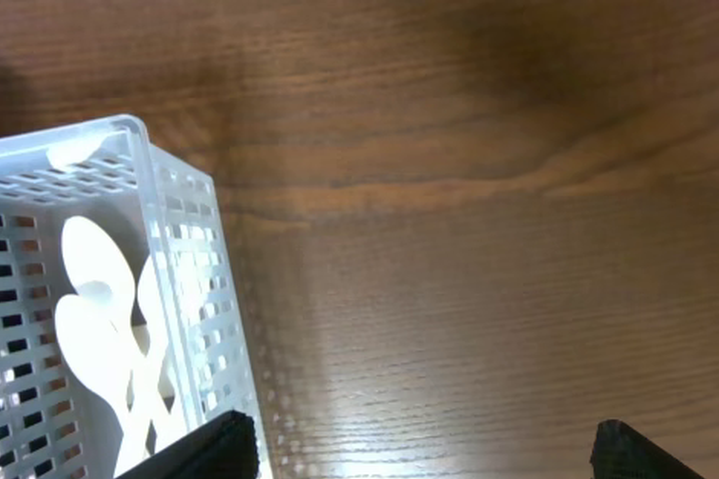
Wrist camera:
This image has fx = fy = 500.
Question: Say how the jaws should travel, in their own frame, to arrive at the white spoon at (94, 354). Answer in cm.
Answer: 19.0 cm to the left, 9.0 cm down, 16.7 cm forward

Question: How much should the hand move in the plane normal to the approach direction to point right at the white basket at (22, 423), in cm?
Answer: 21.0 cm to the left, 10.7 cm down

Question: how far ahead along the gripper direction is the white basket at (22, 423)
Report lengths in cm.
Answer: approx. 12.9 cm

